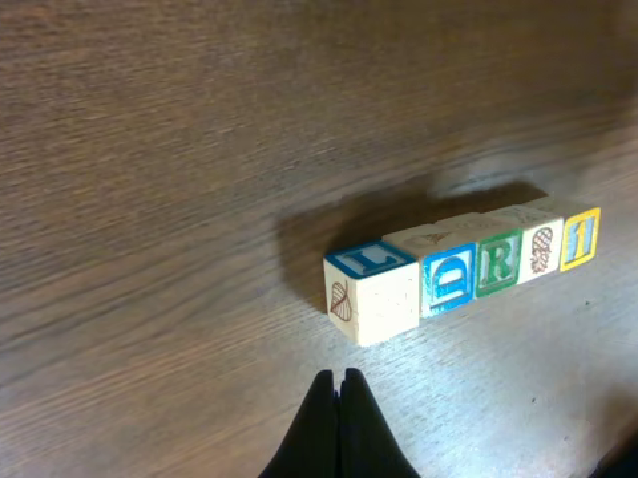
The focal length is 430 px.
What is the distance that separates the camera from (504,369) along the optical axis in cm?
27.4

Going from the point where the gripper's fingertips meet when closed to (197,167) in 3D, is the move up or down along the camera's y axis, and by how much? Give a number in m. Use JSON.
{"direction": "up", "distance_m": 0.059}

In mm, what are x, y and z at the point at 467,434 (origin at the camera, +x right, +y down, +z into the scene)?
(97, 129, 276)

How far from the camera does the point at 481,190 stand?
21.9 centimetres

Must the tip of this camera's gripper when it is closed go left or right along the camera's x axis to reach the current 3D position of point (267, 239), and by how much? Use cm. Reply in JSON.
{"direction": "left", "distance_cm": 2.4}

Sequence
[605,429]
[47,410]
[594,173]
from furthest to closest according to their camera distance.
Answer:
[605,429], [594,173], [47,410]

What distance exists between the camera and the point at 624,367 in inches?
14.07

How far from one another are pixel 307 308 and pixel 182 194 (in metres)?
0.073

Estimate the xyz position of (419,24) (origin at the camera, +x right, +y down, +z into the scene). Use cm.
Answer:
(4.2, -8.9, 17.7)

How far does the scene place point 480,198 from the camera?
0.721 feet

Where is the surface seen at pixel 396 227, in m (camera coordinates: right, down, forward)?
(0.037, -0.005, 0.202)

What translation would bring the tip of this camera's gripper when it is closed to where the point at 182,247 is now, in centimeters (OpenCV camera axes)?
(-5.4, -3.1, 6.5)

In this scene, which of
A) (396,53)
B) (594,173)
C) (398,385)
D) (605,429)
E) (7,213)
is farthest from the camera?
(605,429)

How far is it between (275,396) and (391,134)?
0.420ft

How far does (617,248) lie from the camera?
29.5 cm

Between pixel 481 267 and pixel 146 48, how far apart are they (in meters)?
0.155

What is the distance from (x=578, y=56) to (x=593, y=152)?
0.060 metres

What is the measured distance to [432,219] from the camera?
210mm

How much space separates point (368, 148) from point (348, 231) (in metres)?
0.037

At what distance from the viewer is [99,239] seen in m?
0.147

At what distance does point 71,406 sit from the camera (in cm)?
15.8

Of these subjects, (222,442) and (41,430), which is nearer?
(41,430)

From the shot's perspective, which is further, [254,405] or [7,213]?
[254,405]

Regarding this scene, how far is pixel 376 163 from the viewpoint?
186mm

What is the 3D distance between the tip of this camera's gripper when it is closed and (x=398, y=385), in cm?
15.0

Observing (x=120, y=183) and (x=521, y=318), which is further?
(x=521, y=318)

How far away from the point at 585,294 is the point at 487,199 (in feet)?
0.448
